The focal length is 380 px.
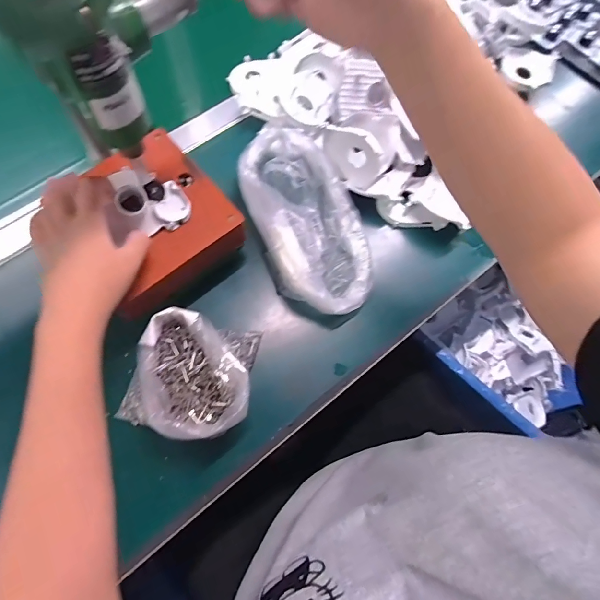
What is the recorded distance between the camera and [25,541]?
0.214 metres

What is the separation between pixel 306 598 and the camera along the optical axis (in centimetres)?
23.5

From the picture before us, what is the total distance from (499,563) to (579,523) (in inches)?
1.72

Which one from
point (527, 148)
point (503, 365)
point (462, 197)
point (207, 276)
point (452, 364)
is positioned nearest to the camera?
point (527, 148)

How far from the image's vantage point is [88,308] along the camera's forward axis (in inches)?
10.98

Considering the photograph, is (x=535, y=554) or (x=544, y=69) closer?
(x=535, y=554)

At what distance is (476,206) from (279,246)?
182 mm

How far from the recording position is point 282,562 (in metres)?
0.294

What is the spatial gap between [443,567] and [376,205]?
0.364m

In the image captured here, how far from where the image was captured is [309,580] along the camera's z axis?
249 millimetres

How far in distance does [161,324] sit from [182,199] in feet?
0.404

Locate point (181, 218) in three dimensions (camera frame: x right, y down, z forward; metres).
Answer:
(-0.118, -0.080, 0.361)

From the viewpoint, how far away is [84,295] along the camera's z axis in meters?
0.279

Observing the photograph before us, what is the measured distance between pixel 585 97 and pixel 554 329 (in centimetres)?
46.3

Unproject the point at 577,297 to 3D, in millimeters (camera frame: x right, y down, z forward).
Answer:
(201, -2, 296)

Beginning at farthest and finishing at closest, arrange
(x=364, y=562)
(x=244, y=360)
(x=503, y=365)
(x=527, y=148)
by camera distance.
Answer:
(x=503, y=365) → (x=244, y=360) → (x=527, y=148) → (x=364, y=562)

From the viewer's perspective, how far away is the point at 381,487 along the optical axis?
322 mm

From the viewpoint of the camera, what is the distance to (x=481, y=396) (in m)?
0.579

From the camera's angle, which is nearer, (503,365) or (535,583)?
(535,583)

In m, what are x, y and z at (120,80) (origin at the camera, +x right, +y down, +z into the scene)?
(-0.118, -0.143, 0.237)

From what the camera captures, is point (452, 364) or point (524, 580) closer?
point (524, 580)

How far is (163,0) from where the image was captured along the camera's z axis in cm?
25.0

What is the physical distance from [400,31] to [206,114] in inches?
13.06
